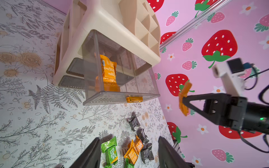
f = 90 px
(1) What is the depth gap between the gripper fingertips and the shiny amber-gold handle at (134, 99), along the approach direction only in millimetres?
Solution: 117
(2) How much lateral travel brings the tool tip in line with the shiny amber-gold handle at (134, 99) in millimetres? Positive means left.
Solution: -7
